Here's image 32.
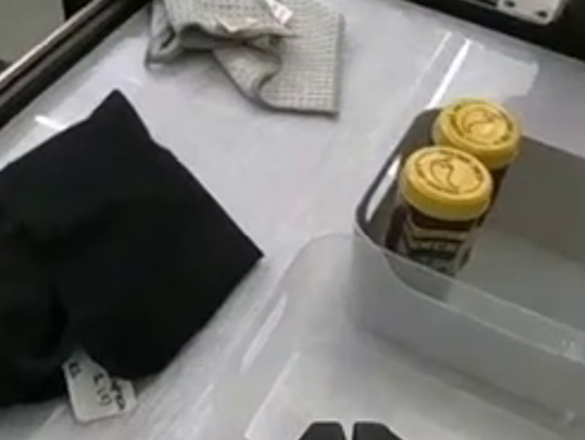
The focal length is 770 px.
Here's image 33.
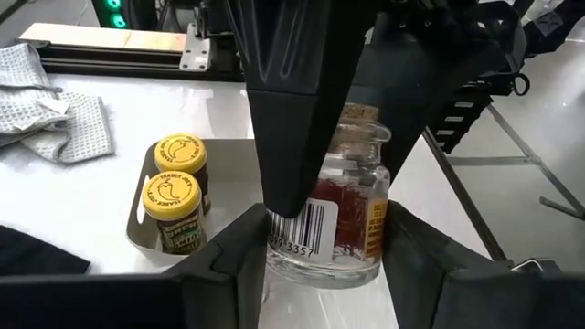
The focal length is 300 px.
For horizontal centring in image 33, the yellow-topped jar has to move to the right.
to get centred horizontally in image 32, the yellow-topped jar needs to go left.
